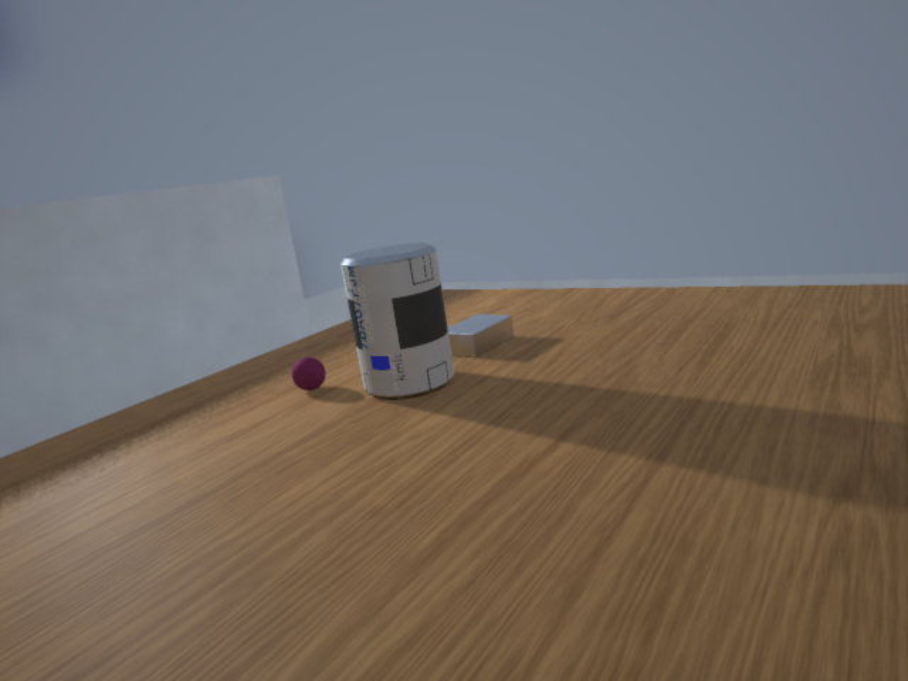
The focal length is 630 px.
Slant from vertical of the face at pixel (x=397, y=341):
0°
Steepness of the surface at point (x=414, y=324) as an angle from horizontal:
90°
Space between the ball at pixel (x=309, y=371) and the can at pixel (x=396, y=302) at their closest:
0.04 m
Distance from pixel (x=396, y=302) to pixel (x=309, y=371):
0.11 m
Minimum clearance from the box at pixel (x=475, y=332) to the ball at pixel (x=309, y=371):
0.11 m
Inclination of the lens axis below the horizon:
15°
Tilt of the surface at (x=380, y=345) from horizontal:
90°
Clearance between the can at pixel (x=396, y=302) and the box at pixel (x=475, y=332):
0.03 m
